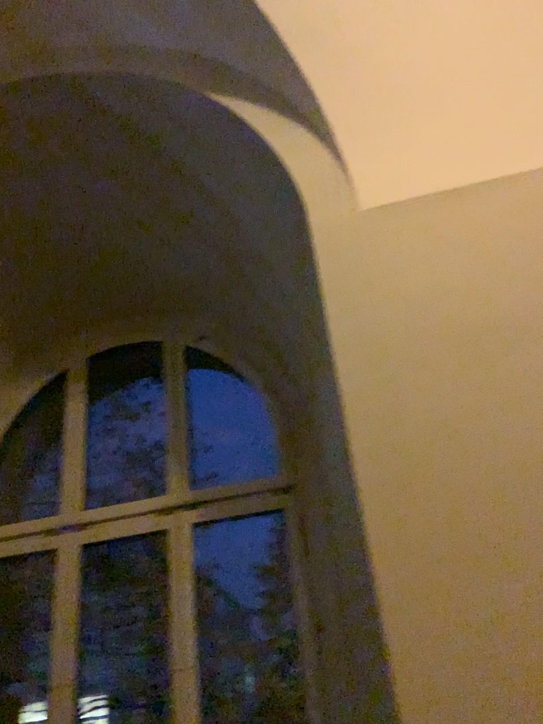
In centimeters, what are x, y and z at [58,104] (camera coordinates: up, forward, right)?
(104, 280, -87)

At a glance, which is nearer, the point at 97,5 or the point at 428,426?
the point at 428,426

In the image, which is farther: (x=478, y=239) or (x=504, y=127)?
(x=504, y=127)

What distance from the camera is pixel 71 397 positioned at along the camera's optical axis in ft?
11.7

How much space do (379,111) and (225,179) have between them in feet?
2.35

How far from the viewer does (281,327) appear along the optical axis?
116 inches

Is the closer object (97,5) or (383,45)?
(383,45)

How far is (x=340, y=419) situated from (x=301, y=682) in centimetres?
152

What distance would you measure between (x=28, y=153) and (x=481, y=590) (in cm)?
252

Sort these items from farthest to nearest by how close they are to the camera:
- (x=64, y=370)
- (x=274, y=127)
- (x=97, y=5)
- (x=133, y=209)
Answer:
(x=64, y=370)
(x=133, y=209)
(x=97, y=5)
(x=274, y=127)

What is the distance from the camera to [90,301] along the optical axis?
3667 mm

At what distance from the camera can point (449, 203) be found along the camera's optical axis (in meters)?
1.97

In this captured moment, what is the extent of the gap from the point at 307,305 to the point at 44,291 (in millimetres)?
1798

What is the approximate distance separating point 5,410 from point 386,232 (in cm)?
261

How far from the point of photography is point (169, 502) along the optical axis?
3197 mm

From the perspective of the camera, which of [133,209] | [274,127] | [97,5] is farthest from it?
[133,209]

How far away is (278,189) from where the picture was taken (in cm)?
227

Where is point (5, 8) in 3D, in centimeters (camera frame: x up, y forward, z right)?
(136, 265, -103)

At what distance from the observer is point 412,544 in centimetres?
154

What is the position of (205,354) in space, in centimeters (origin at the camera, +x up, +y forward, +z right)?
(4, 373, -35)

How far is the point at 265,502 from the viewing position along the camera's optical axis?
10.2ft

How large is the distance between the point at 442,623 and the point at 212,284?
2.16 metres

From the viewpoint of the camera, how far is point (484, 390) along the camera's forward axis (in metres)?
1.68
